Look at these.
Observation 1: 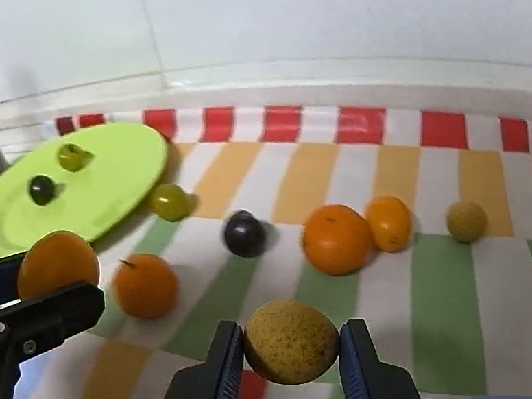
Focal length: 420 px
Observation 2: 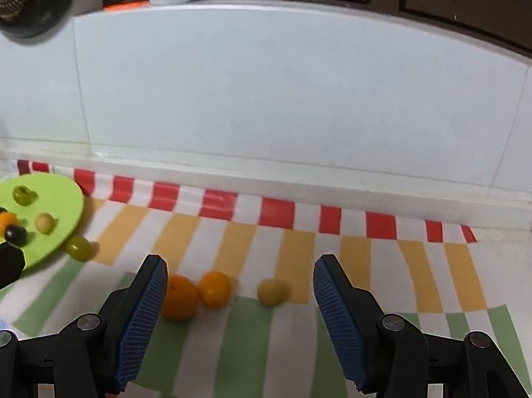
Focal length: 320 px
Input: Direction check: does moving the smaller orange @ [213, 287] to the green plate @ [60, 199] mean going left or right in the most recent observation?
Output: Left.
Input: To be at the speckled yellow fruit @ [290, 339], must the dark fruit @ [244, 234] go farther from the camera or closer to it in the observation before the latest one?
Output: Closer.
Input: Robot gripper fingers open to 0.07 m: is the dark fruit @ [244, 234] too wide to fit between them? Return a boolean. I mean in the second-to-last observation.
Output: False
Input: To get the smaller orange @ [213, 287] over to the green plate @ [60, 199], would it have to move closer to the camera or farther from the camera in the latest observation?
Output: Farther.
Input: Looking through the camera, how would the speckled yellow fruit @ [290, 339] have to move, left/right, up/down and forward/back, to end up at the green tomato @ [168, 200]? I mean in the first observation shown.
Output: Left by 0.091 m / up by 0.047 m / forward by 0.193 m.
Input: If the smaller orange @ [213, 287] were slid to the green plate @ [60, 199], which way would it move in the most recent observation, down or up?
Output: Up.
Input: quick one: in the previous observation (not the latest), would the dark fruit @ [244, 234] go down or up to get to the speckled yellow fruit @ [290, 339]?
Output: Down.
